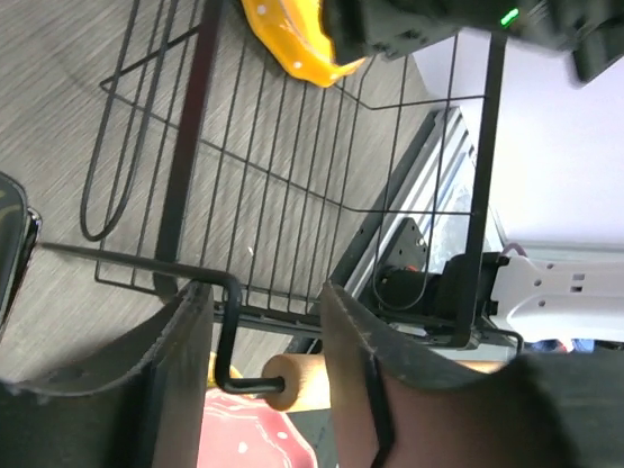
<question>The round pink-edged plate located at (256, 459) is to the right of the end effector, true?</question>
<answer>no</answer>
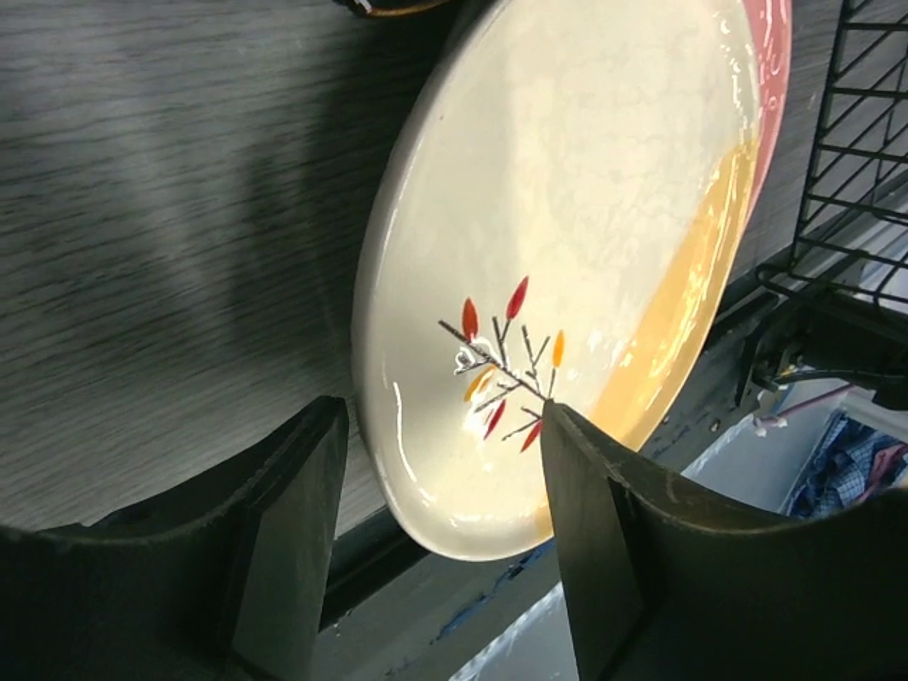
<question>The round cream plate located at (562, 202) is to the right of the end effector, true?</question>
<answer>yes</answer>
